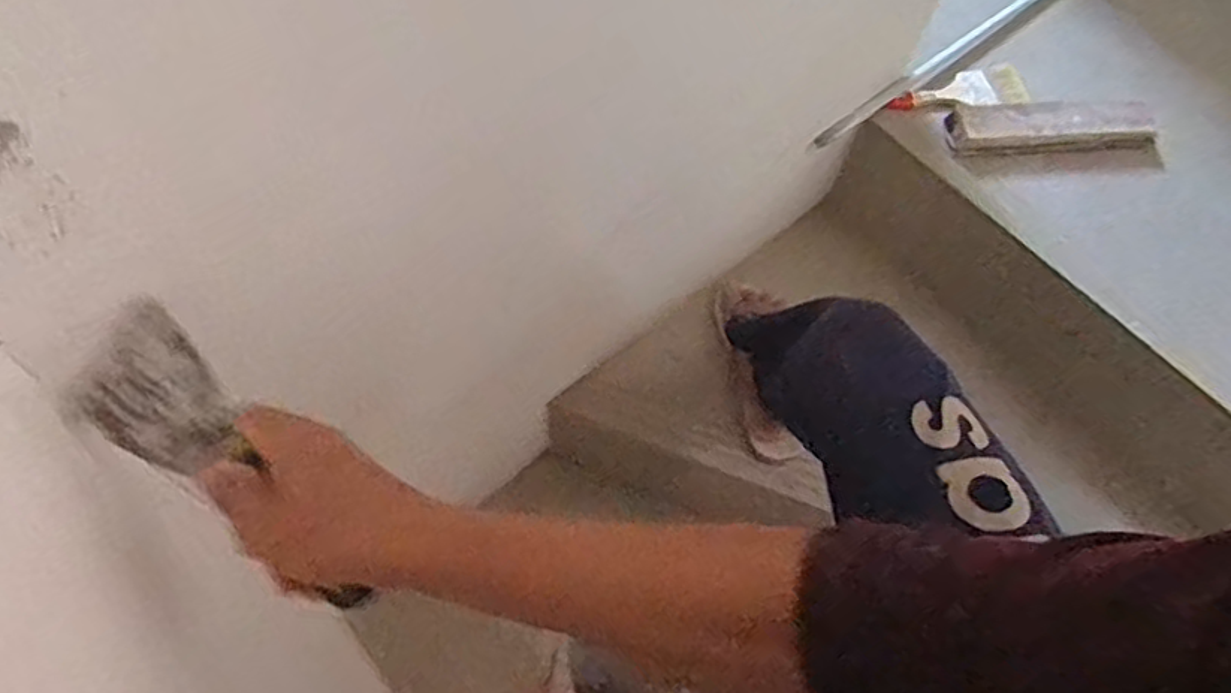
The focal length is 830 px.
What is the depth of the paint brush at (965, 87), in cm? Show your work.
Edges: (885, 106), (1029, 93)
Actual size across the view ≈ 17.3 cm
Size in pixels = √((1029 - 885)² + (106 - 93)²) = 145 px
Distance = focal length × actual size / size in pixels = 830 × 17.3 / 145 = 99.0 cm
